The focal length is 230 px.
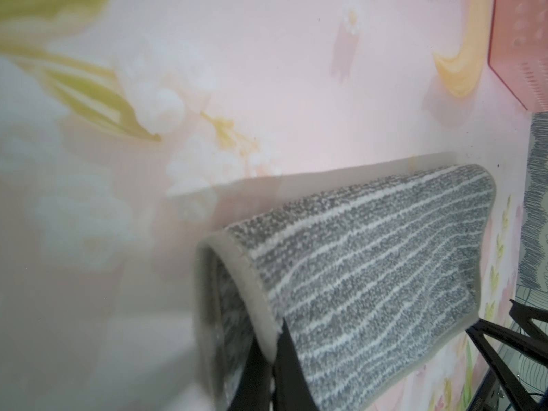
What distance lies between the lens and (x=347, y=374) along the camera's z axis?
13.0 cm

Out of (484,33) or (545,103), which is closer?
(484,33)

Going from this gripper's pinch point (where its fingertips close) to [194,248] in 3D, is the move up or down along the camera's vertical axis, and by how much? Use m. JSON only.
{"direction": "up", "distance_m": 0.034}

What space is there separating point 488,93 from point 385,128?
215mm

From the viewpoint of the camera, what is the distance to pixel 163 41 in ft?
0.237

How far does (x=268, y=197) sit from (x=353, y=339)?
3.59 inches

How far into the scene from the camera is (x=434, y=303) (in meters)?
0.180

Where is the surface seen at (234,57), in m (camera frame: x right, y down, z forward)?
(-0.015, -0.052, 0.086)

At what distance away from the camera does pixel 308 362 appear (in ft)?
0.370

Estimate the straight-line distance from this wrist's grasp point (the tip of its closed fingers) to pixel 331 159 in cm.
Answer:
8.1

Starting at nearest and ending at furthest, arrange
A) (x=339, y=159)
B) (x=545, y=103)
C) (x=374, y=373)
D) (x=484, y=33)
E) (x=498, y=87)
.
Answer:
(x=339, y=159), (x=374, y=373), (x=484, y=33), (x=498, y=87), (x=545, y=103)

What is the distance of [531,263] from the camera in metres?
0.480

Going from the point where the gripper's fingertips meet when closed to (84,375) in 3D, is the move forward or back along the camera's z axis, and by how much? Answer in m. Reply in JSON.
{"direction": "back", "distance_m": 0.027}

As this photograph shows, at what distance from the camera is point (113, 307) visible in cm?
7.2

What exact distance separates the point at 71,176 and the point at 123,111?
22mm

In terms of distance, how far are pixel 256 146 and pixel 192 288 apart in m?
0.057

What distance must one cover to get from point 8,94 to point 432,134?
232 millimetres

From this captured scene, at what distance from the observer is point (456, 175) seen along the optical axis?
0.605ft

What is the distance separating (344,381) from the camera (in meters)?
0.130

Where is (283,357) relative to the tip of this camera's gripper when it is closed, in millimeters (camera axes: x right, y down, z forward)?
(3, -4, -24)

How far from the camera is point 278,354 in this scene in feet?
0.243

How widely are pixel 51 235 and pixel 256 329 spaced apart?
64 mm

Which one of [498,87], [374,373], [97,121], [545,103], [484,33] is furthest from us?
[545,103]

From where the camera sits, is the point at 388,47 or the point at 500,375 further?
the point at 500,375

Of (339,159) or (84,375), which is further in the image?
(339,159)

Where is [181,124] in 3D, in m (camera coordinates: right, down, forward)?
(-0.032, -0.026, 0.078)

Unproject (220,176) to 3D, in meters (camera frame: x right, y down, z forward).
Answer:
(-0.020, -0.010, 0.087)
